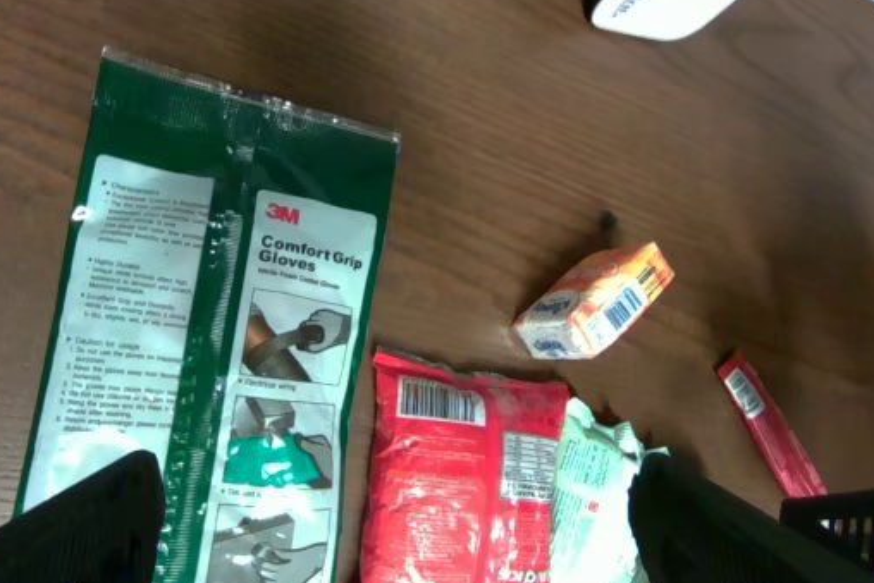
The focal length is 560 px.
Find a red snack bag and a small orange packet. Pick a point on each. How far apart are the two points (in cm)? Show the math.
Red snack bag: at (455, 535), depth ≈ 25.7 cm
Small orange packet: at (604, 293), depth ≈ 28.0 cm
Difference across the image ≈ 13.6 cm
Depth difference = 28.0 - 25.7 = 2.3 cm
Straight-line distance = sqrt(difference across the image^2 + depth difference^2) = sqrt(13.6^2 + 2.3^2) = 13.8 cm
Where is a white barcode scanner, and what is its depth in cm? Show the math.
Position in the image: (651, 7)
Edge pixels: (589, 8), (725, 8)
Span in pixels = 725 - 589 = 136 px
Physical span ≈ 8.2 cm
Distance from the camera = focal length * physical span / span in pixels = 560 * 8.2 / 136 = 33.8 cm
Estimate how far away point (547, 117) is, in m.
0.340
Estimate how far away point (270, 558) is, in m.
0.242
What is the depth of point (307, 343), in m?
0.257
